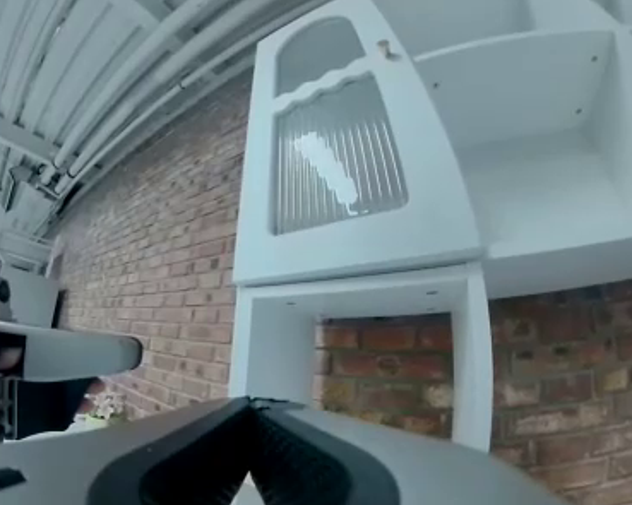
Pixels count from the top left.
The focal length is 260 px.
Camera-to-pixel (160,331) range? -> 0.822 m
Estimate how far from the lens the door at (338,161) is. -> 0.350 m
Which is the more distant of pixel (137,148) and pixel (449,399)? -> Pixel (137,148)
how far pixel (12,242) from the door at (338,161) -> 3.204 m
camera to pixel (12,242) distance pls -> 1.473 m
